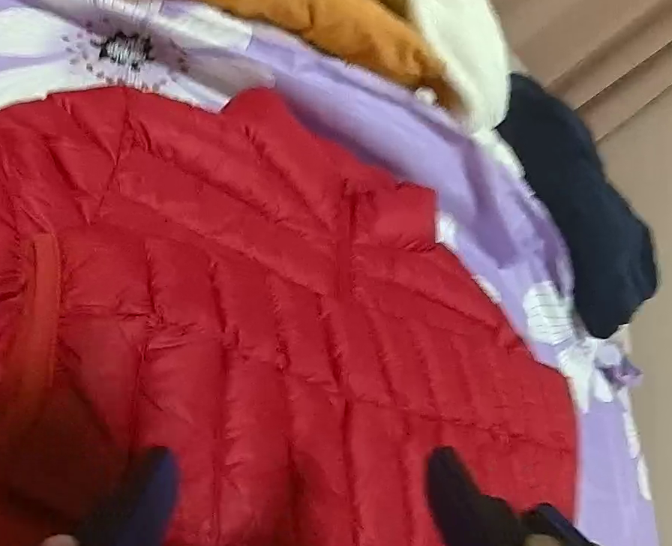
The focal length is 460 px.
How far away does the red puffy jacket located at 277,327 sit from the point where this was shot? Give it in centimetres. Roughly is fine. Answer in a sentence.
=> The distance between the lens and the red puffy jacket located at 277,327 is 22 centimetres.
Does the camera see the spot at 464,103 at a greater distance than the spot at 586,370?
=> no
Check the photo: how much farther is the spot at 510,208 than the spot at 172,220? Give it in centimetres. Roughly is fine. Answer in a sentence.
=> The spot at 510,208 is farther from the camera than the spot at 172,220 by 22 centimetres.
